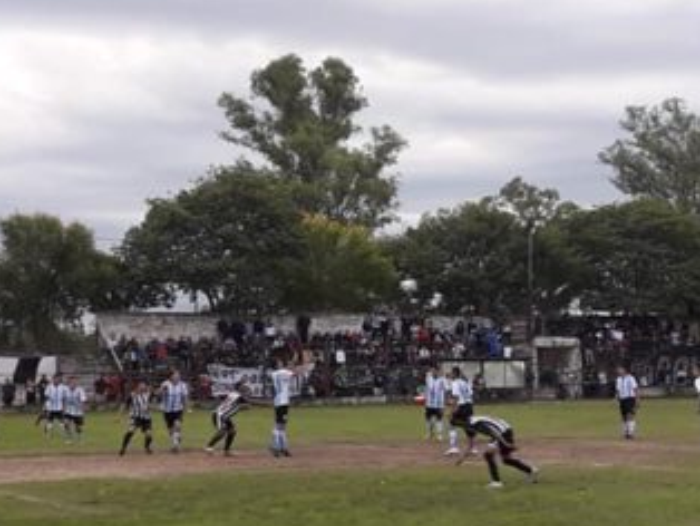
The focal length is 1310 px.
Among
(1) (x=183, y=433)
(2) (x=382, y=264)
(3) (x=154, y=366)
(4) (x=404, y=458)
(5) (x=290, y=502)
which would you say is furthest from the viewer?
(2) (x=382, y=264)

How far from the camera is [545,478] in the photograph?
20.9m

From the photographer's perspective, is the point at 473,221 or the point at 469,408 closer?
the point at 469,408

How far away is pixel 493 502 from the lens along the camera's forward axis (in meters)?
17.4

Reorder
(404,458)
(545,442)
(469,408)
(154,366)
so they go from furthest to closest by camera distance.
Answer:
1. (154,366)
2. (545,442)
3. (404,458)
4. (469,408)

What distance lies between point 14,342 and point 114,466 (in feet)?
129

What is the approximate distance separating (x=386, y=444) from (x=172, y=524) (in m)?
15.5

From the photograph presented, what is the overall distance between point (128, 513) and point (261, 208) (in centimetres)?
5075

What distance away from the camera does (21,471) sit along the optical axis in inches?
923

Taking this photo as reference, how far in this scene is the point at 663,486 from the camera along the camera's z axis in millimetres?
19293

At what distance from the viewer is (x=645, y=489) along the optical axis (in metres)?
19.0

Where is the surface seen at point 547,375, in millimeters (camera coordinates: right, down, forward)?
(9879, 5645, 65447)

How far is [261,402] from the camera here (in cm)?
5738

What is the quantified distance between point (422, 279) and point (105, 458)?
48.0 metres

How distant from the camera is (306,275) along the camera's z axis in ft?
229

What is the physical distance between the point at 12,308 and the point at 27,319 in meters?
0.96

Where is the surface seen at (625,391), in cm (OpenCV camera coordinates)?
(657, 306, 3120)

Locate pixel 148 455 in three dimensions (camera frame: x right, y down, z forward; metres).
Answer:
(-4.20, 4.02, 27.14)

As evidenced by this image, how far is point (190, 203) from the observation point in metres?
67.2

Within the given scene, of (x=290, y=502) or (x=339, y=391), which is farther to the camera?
(x=339, y=391)

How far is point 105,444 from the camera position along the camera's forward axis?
31.7 metres

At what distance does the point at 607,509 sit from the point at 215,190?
5197cm

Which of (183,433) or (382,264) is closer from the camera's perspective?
(183,433)
